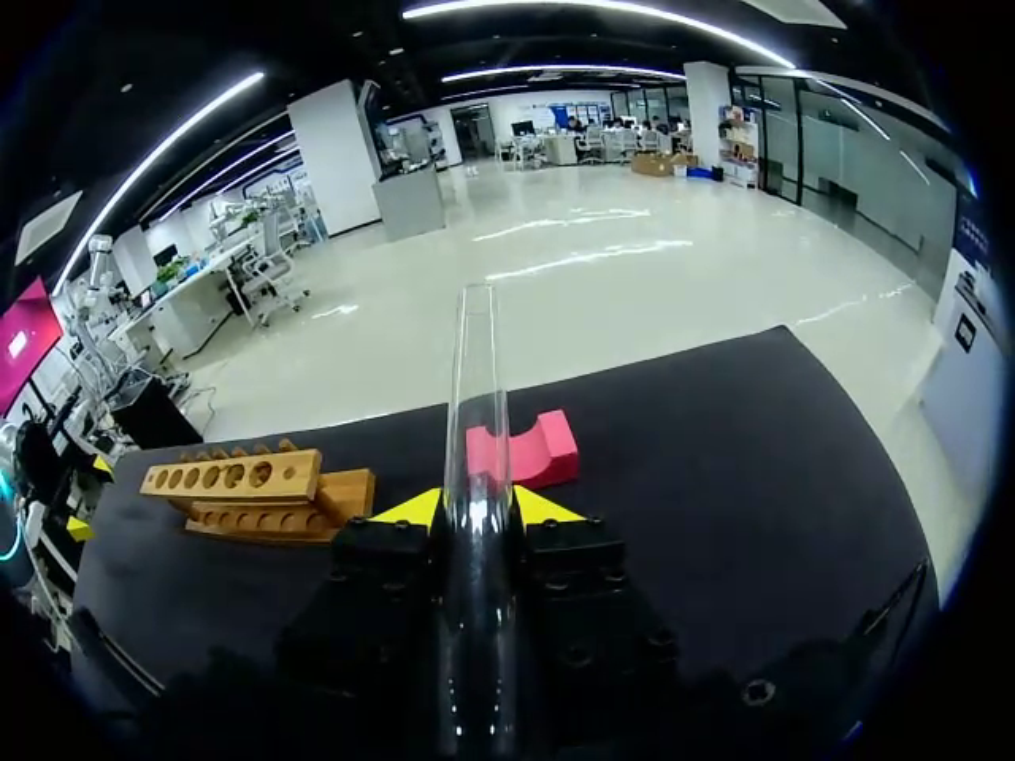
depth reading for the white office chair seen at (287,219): 389.0 cm
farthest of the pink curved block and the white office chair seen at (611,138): the white office chair
